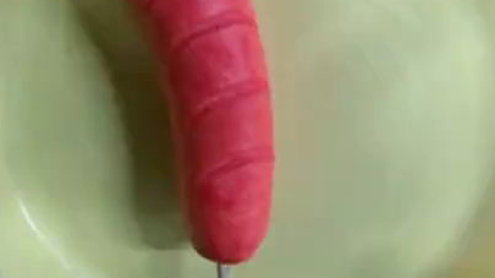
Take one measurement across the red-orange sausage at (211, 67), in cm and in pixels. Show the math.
Physical span ≈ 2.6 cm
Opposite edges: (163, 81), (263, 52)
Span in pixels = √((263 - 163)² + (81 - 52)²) = 104 px
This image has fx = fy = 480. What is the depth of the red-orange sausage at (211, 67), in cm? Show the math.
Depth = focal length · physical span / span in pixels = 480 · 2.6 / 104 = 12.0 cm
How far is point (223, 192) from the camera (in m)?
0.118
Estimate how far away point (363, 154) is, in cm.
15.4
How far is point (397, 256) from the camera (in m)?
0.170
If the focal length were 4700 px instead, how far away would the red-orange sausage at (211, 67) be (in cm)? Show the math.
Depth = focal length · physical span / span in pixels = 4700 · 2.6 / 104 = 117.5 cm
